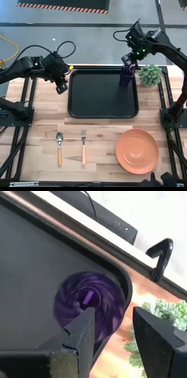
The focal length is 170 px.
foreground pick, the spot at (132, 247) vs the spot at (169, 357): The spot at (169, 357).
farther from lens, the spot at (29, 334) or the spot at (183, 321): The spot at (29, 334).
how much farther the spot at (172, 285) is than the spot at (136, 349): 0.084 m.
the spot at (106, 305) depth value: 0.216 m.
